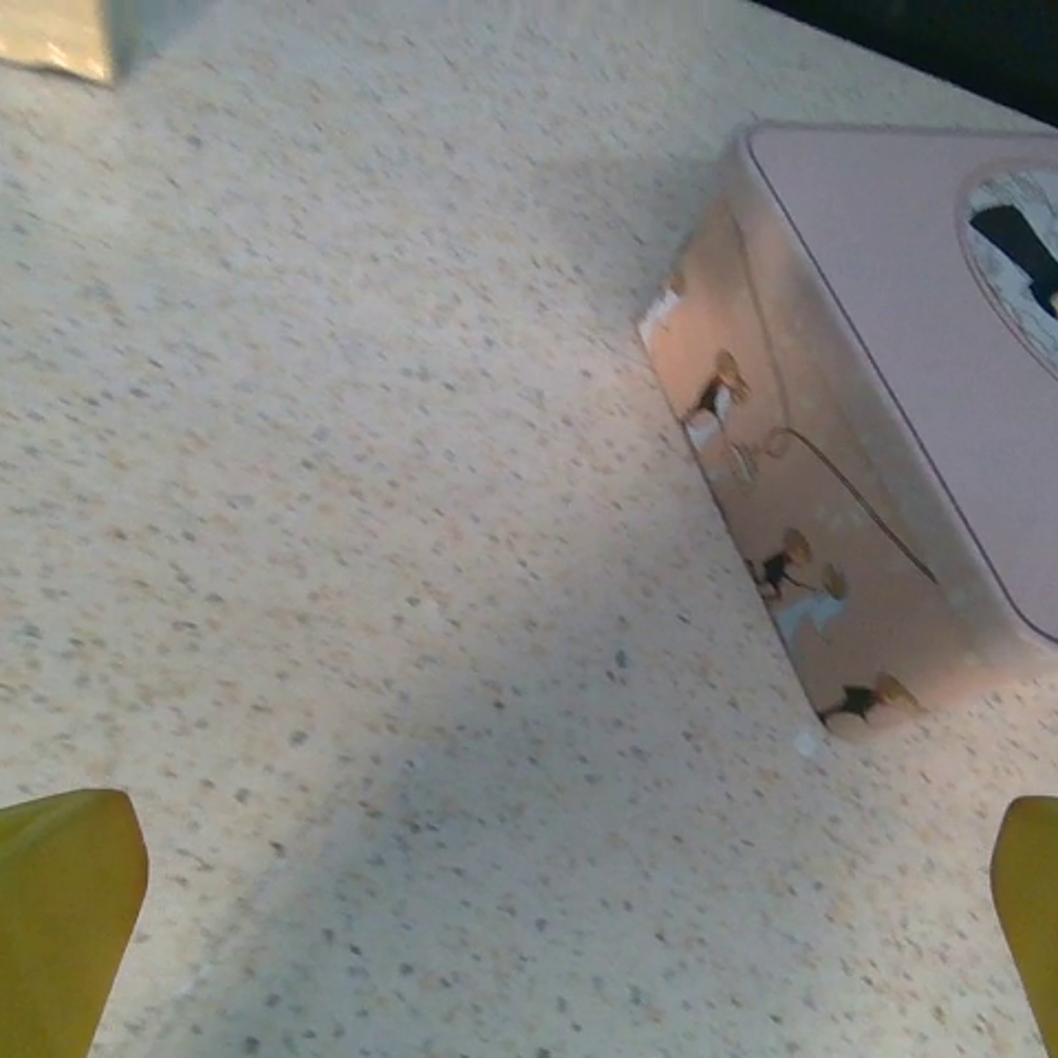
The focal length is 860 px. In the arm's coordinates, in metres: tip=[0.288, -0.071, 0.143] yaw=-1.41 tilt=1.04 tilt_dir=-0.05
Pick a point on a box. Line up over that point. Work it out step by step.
Box: pixel (953, 358)
Where the gripper would land: (372, 939)
Gap right in the image ≈ 0.129 m
Gap up in the image ≈ 0.144 m
Image right, in the arm's axes = (cos(yaw), sin(yaw)) = (cos(-1.41), sin(-1.41)) = (0.160, -0.987)
Image up, in the arm's axes = (-sin(yaw), cos(yaw)) = (0.987, 0.160)
Move = gap right · image right + gap up · image up = 0.129 · (0.160, -0.987) + 0.144 · (0.987, 0.160) = (0.163, -0.104) m
Goal = tip + move = (0.288, -0.071) + (0.163, -0.104) = (0.451, -0.175) m
Length of the move = √(0.163² + (-0.104)²) = 0.193 m
Lined up to begin with (within 0.02 m)? 0.193 ≥ 0.02, so no
